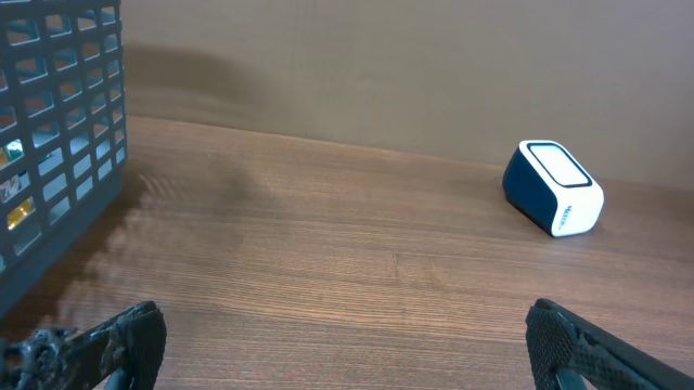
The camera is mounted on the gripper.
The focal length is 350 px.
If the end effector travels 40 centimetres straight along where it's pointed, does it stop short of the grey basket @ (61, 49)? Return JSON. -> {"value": false}
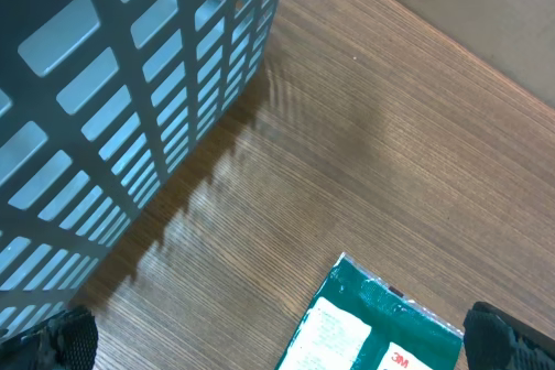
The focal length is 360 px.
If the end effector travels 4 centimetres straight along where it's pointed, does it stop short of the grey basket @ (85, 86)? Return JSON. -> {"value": true}
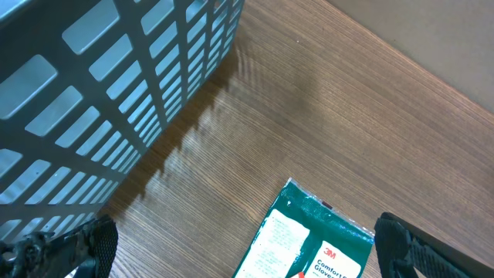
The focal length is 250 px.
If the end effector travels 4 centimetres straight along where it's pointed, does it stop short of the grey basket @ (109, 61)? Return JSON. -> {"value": true}
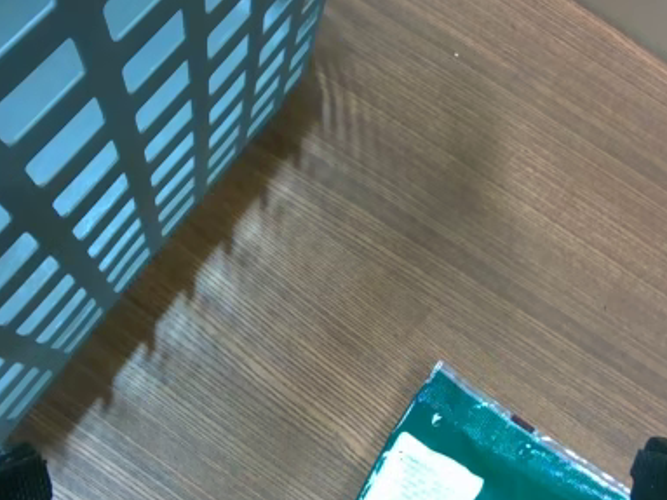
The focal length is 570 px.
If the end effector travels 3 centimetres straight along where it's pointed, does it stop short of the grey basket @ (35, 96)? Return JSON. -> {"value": true}
